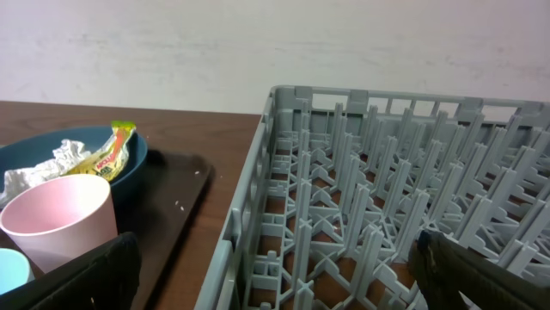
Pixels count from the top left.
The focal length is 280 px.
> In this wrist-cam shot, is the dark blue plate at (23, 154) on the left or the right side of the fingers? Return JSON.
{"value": "left"}
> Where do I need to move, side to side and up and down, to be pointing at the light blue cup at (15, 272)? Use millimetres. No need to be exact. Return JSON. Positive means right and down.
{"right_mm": -167, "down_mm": 74}
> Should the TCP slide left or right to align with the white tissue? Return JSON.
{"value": "left"}
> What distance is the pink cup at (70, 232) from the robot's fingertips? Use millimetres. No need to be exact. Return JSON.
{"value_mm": 193}
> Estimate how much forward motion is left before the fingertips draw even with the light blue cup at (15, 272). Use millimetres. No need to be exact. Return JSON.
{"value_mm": 59}
